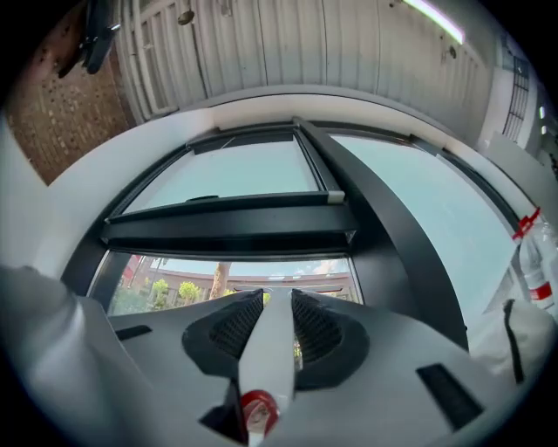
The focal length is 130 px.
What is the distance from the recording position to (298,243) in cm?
26.1

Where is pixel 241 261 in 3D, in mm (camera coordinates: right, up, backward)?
(-81, -79, -278)

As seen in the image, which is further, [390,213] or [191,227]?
[191,227]

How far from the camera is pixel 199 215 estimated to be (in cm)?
26.2

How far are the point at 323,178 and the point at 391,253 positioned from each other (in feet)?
0.711

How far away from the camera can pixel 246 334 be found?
7.8cm

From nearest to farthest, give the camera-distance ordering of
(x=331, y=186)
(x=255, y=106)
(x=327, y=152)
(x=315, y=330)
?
(x=315, y=330), (x=331, y=186), (x=327, y=152), (x=255, y=106)

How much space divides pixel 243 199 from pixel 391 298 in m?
0.289

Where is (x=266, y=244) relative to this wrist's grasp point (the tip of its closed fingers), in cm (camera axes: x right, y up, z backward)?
(-1.7, 1.4, -15.7)

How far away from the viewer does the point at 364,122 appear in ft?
3.925

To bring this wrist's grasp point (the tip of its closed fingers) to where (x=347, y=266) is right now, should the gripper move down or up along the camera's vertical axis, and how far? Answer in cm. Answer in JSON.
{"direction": "down", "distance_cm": 3.2}

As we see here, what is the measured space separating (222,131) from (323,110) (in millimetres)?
1213

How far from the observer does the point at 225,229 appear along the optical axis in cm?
23.0

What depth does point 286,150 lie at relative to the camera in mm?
683

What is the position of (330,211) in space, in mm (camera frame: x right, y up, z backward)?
(100, 27, -237)

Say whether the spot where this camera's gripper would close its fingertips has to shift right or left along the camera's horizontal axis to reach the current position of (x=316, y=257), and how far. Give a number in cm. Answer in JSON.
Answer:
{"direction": "right", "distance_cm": 8.8}

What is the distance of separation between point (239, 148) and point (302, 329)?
98.9 centimetres

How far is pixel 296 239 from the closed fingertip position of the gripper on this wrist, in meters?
0.166

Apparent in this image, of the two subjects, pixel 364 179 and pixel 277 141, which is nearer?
pixel 364 179

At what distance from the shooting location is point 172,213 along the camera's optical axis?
0.272m

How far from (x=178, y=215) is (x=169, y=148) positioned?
84.7cm

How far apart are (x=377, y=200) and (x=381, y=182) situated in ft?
0.236

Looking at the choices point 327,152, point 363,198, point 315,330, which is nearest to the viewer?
point 315,330

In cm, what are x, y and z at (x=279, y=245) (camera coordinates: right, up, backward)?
(0.3, -4.0, -26.1)

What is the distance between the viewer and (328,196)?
9.72 inches

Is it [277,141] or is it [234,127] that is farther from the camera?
[234,127]

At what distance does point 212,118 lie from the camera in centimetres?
118.0
